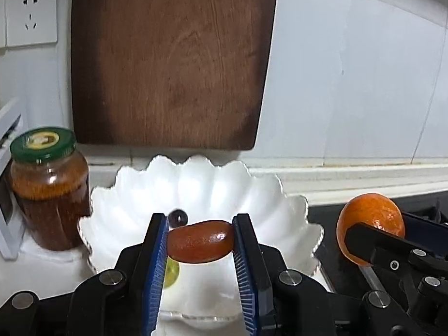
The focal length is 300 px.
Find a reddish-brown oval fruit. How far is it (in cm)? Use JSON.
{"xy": [201, 241], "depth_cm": 11.3}
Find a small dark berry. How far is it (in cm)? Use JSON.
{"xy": [176, 216], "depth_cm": 39.5}
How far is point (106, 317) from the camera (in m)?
0.063
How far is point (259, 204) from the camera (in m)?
0.429
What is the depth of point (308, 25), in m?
0.399
